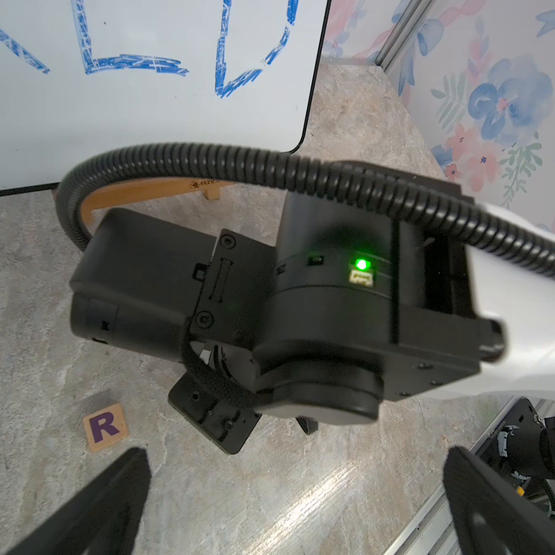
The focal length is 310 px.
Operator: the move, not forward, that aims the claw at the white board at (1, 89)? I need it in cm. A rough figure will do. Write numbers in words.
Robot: Left twenty-three centimetres / up eleven centimetres.
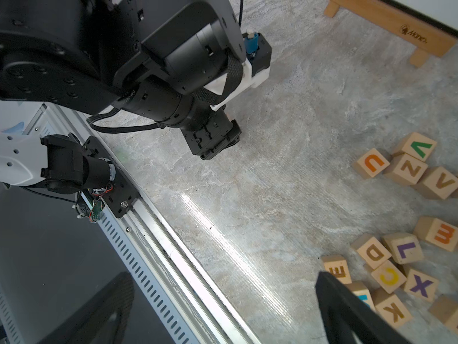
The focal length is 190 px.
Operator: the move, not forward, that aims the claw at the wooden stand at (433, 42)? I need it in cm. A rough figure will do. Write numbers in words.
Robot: Right twenty-six centimetres / up twelve centimetres.
